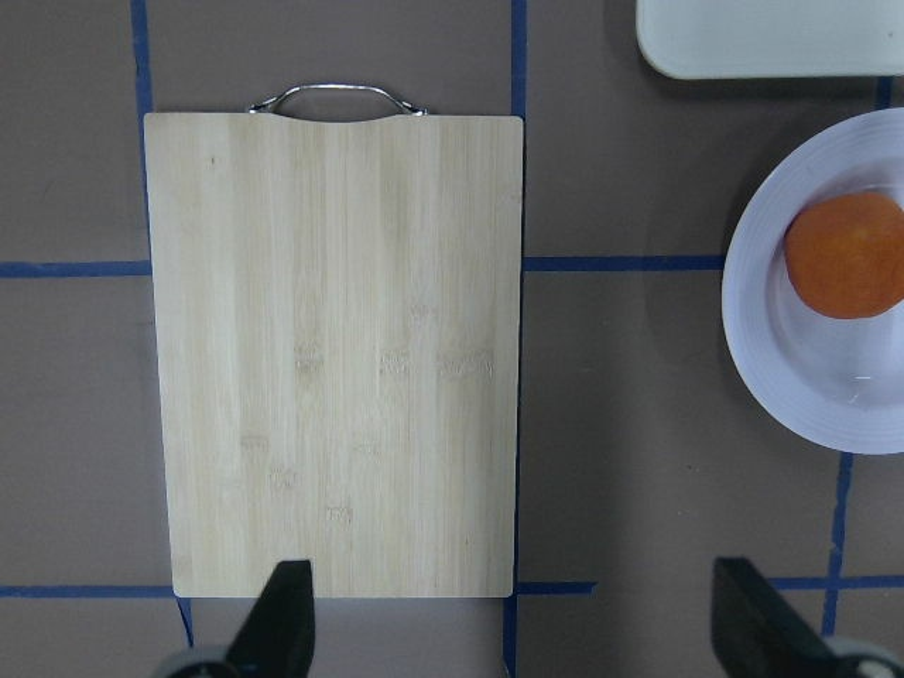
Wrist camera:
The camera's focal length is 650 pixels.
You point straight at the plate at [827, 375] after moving 238 mm right and 5 mm up.
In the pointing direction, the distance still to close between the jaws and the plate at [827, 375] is 282 mm.
